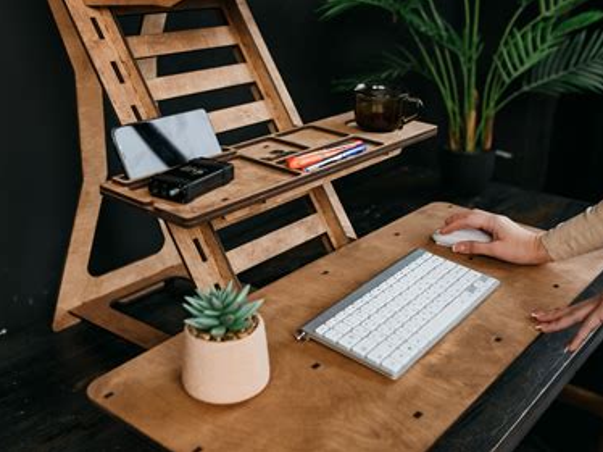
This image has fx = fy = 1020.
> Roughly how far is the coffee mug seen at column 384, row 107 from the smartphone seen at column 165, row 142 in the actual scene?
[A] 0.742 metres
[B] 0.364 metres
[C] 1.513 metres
[B] 0.364 metres
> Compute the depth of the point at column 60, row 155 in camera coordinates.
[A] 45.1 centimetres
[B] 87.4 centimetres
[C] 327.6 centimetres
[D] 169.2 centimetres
[D] 169.2 centimetres
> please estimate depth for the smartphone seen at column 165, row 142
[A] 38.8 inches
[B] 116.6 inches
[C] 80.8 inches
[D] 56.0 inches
[D] 56.0 inches
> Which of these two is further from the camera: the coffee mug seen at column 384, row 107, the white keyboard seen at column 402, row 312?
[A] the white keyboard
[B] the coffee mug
[B] the coffee mug
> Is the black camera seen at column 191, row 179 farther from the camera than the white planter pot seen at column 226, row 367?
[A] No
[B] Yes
[B] Yes
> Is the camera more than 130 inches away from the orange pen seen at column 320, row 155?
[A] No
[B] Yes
[A] No
